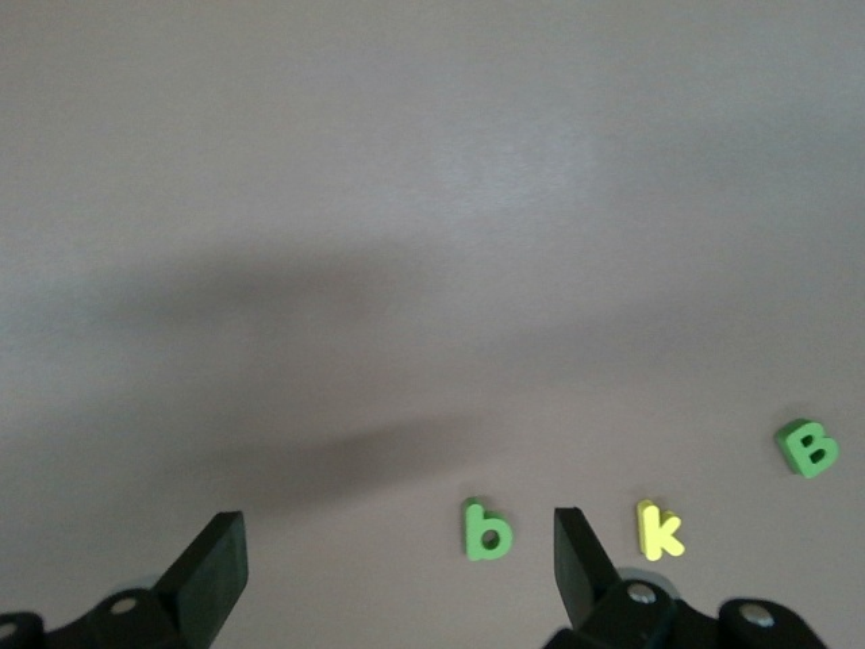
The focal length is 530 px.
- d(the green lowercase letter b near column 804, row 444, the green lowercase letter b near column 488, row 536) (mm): 186
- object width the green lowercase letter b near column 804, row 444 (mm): 27
